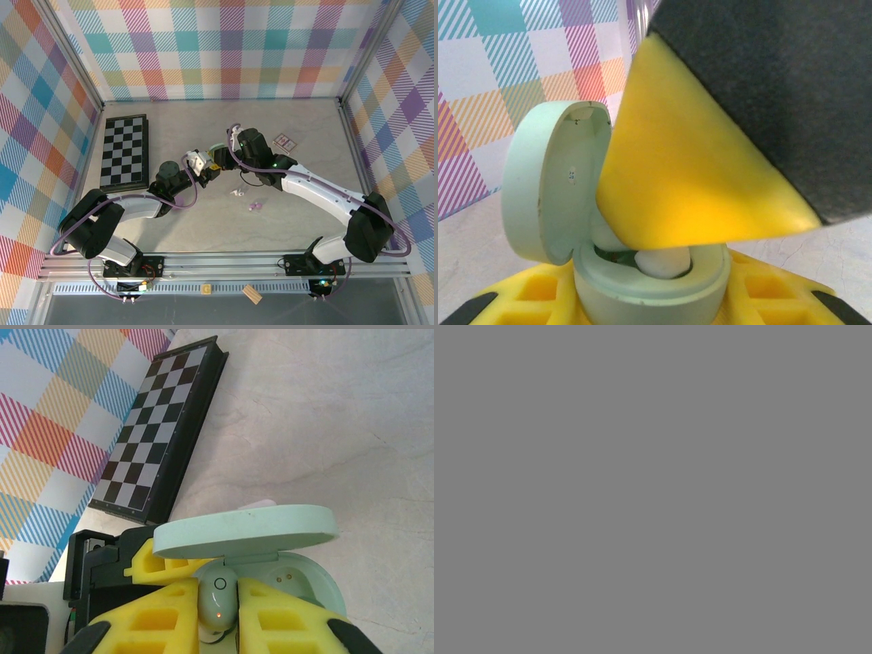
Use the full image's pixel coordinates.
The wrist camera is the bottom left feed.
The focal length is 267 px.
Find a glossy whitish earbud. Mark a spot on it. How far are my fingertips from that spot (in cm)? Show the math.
Where the fingertips would meet: at (217, 592), depth ~ 9.3 cm
Glossy whitish earbud: at (218, 594), depth ~ 7.9 cm
Ahead = object depth - fingertip depth = 7.9 - 9.3 = -1.4 cm
Right of the fingertips ~ 0.0 cm
Down from the fingertips ~ -0.5 cm
Straight-line distance = sqrt(ahead**2 + right**2 + down**2) = sqrt((-1.4)**2 + 0.0**2 + (-0.5)**2) = 1.5 cm
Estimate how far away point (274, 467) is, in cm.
35.6
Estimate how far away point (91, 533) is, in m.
0.140
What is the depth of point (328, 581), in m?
0.090
